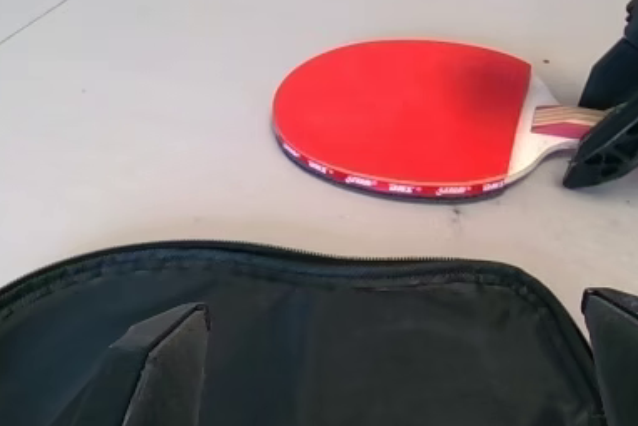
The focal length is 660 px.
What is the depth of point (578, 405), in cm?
27.8
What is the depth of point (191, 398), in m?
0.116
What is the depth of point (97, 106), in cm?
44.2
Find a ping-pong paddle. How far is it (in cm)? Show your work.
Pixel: (418, 119)
Edges: (272, 114), (589, 125)
Apparent size = sqrt((589 - 272)**2 + (125 - 114)**2) = 317 px
Physical size ~ 19.1 cm
Depth = focal length * physical size / apparent size = 660 * 19.1 / 317 = 39.8 cm
